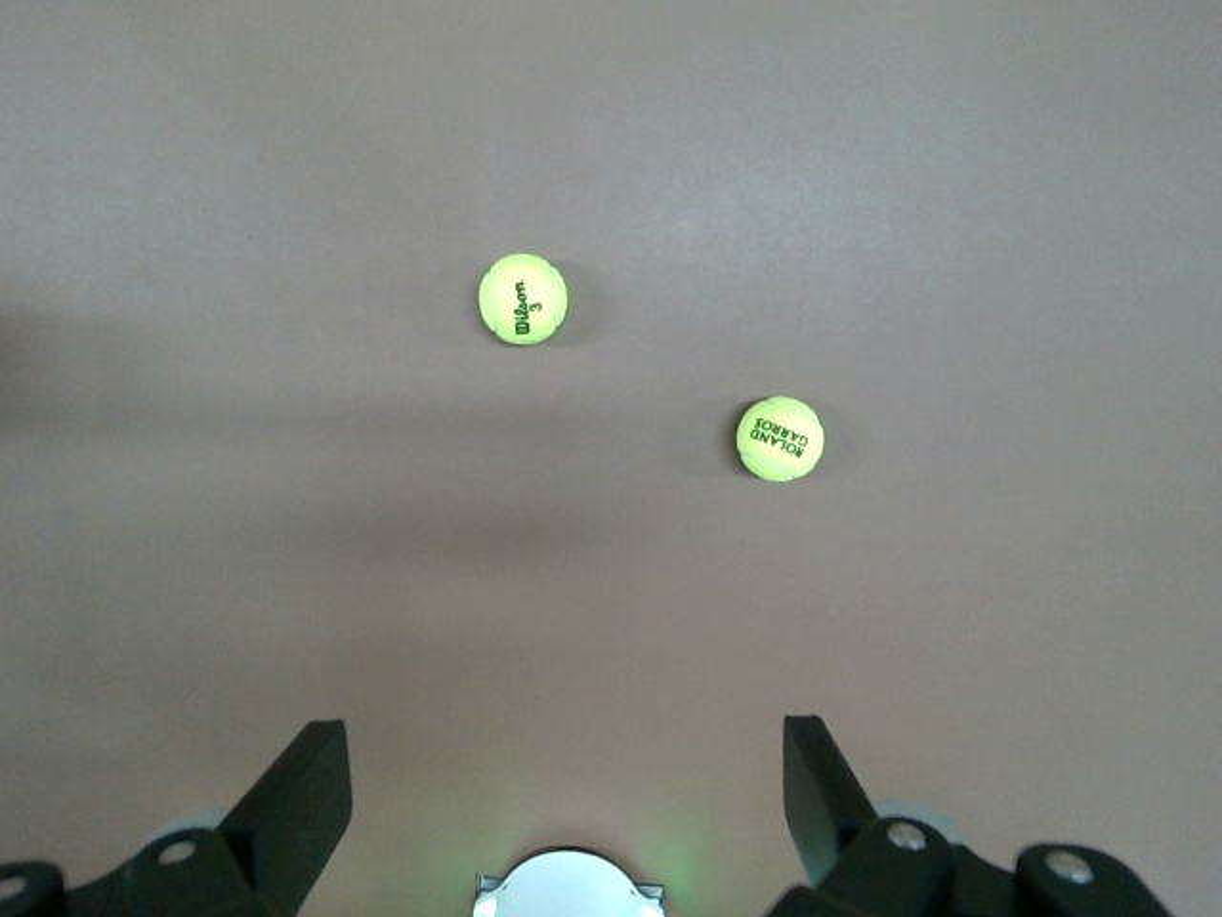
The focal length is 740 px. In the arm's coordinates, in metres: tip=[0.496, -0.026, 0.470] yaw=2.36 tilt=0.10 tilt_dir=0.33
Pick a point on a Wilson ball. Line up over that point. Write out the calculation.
Wilson ball: at (522, 298)
Going straight down, the gripper lands at: (621, 417)
Offset right in the picture ≈ -0.072 m
Offset up in the picture ≈ 0.098 m
Picture right, in the arm's axes = (cos(yaw), sin(yaw)) = (cos(2.36), sin(2.36)) = (-0.710, 0.704)
Picture up, in the arm's axes = (-sin(yaw), cos(yaw)) = (-0.704, -0.710)
Move = offset right * picture right + offset up * picture up = -0.072 * (-0.710, 0.704) + 0.098 * (-0.704, -0.710) = (-0.018, -0.120) m
Target = tip + move = (0.496, -0.026) + (-0.018, -0.120) = (0.478, -0.146) m
Distance to move = sqrt((-0.018)^2 + (-0.120)^2) = 0.121 m
Lined up to begin with (within 0.02 m)? 0.121 >= 0.02, so no
